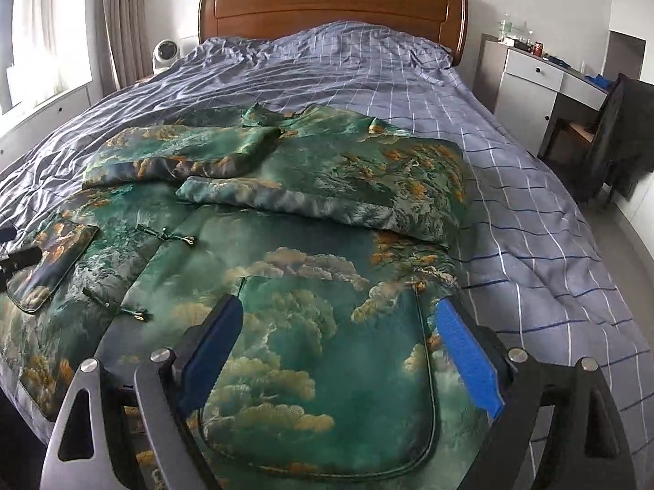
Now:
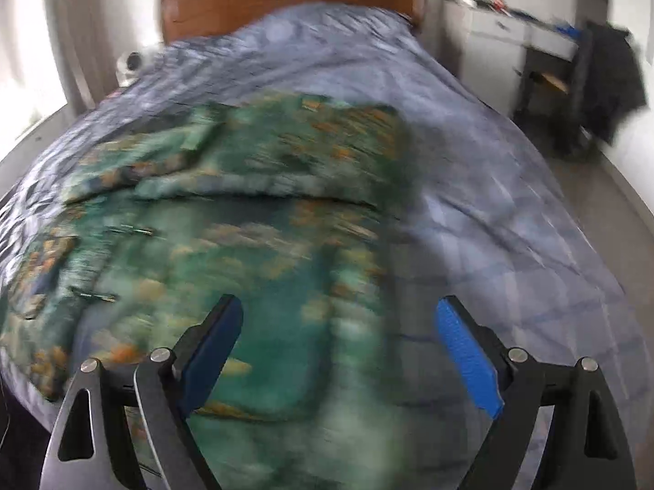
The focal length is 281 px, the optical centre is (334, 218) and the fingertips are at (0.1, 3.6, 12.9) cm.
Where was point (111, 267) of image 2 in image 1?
[141, 276]
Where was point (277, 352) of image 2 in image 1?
[372, 407]
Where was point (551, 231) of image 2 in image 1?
[596, 288]
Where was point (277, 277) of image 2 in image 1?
[362, 321]
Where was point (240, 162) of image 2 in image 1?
[302, 178]
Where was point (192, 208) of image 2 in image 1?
[244, 222]
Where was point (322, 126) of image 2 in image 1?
[390, 154]
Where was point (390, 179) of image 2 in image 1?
[458, 220]
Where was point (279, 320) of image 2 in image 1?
[368, 369]
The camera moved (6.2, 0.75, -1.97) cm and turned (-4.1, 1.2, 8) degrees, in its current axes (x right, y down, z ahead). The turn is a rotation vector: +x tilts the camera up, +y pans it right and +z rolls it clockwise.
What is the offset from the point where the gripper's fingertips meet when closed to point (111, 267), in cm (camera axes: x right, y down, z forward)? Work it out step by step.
In image 1: (141, 276)
Lens distortion: too large to triangulate
Estimated depth ≈ 20.6 cm
Right of the camera ≈ -21.8 cm
Down from the camera ≈ 4.8 cm
Offset = (right, down, depth) − fingertips = (-21.8, 4.8, 20.6) − (0.1, 3.6, 12.9) = (-21.9, 1.2, 7.7) cm
Is that point where the fingertips would close? no
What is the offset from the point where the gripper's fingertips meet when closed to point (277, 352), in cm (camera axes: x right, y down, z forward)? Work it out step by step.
In image 1: (372, 407)
Lens distortion: too large to triangulate
Estimated depth ≈ 14.7 cm
Right of the camera ≈ -3.3 cm
Down from the camera ≈ 7.8 cm
Offset = (right, down, depth) − fingertips = (-3.3, 7.8, 14.7) − (0.1, 3.6, 12.9) = (-3.4, 4.2, 1.8) cm
Is that point where the fingertips would close? no
